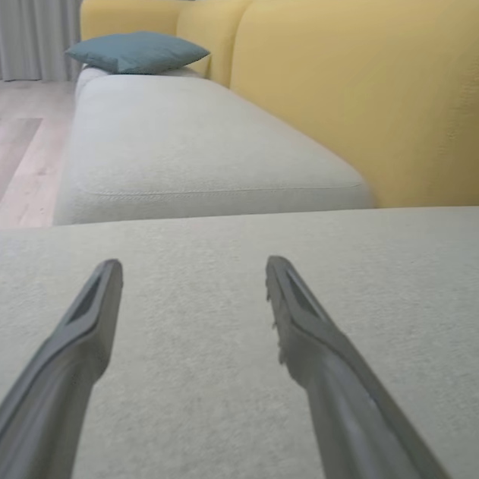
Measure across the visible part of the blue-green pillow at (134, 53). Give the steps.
Real size ≈ 65.2 cm
Opposite edges: (65, 53), (209, 53)
Size in the image = 209 − 65 = 144 px
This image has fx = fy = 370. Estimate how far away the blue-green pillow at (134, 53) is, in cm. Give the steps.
Distance from the camera = focal length × real size ÷ size in the image = 370 × 65.2 ÷ 144 = 167.5 cm
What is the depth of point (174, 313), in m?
0.272
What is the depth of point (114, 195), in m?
0.564
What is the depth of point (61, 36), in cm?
319.5
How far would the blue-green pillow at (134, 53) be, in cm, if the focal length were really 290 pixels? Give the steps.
Distance from the camera = focal length × real size ÷ size in the image = 290 × 65.2 ÷ 144 = 131.3 cm
